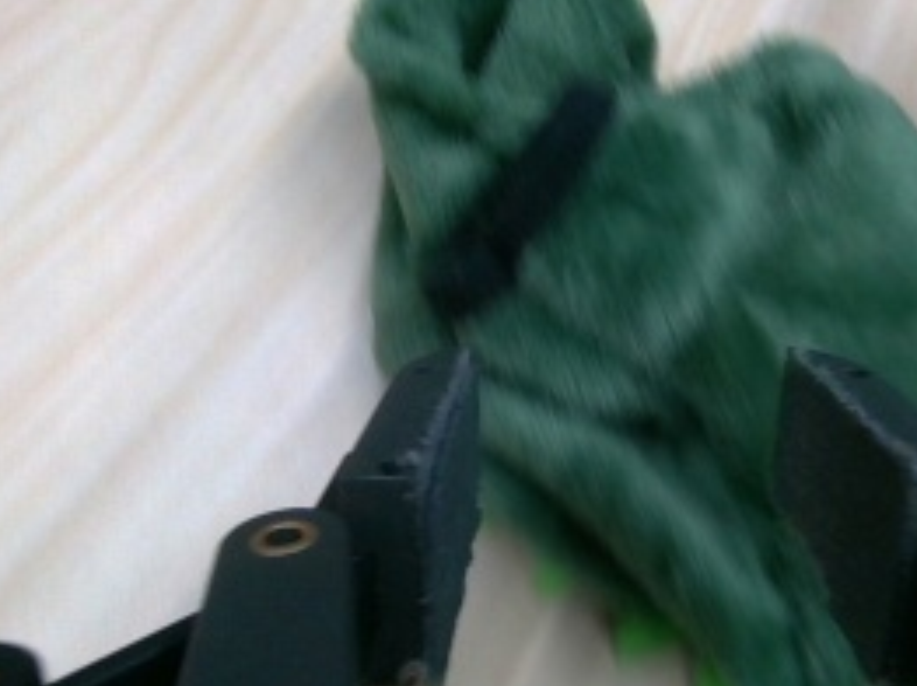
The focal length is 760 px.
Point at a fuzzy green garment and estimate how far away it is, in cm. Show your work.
Position in the image: (771, 229)
Endpoints: (553, 559), (858, 81)
Size in the image = √((858 − 553)² + (559 − 81)²) = 567 px
Physical size ≈ 11.9 cm
Depth = focal length × physical size / size in the image = 760 × 11.9 / 567 = 16.0 cm
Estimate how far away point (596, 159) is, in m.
0.159
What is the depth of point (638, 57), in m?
0.181
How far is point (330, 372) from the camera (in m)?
0.183
